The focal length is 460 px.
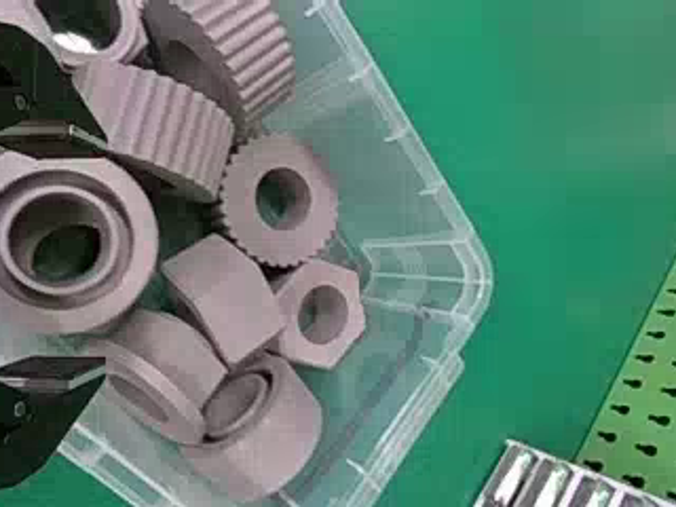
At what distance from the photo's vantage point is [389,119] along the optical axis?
311 mm

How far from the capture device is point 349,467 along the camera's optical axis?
0.30 metres

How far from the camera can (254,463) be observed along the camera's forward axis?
0.29 metres

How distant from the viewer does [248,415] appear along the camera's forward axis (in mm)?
308

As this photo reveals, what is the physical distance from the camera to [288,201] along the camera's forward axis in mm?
398

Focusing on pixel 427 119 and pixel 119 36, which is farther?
pixel 427 119

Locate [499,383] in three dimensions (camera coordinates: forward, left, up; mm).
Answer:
(599, -206, -167)

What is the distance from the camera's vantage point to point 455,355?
34.9cm

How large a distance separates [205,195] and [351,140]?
0.12m

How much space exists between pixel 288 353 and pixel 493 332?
1.088 feet

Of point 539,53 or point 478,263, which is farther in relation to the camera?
point 539,53

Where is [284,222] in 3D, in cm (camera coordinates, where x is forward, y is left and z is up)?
(39.3, 4.7, 2.6)

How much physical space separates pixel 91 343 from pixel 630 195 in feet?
2.70

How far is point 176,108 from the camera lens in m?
0.25

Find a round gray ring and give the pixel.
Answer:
(132, 248)

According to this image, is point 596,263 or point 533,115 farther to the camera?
point 596,263

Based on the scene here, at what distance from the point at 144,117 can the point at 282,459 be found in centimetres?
23.2

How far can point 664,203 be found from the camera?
0.85m
